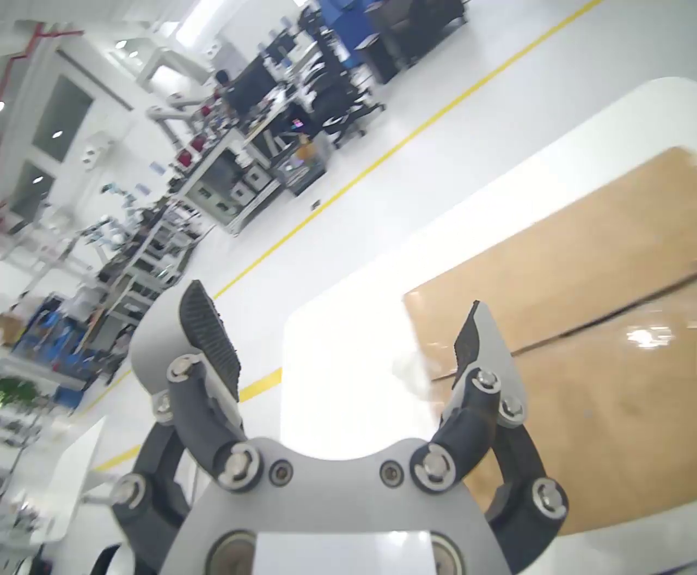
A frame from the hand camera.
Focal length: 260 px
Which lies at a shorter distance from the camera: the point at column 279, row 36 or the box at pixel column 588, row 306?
the box at pixel column 588, row 306
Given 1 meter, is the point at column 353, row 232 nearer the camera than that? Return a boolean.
false
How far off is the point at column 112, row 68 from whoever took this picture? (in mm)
About 4827 millimeters.
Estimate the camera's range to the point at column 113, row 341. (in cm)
That's 429.8 centimeters.
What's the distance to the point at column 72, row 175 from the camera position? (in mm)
It's roughly 5221 millimeters from the lens.
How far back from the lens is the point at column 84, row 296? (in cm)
Depth: 425.7 centimeters.
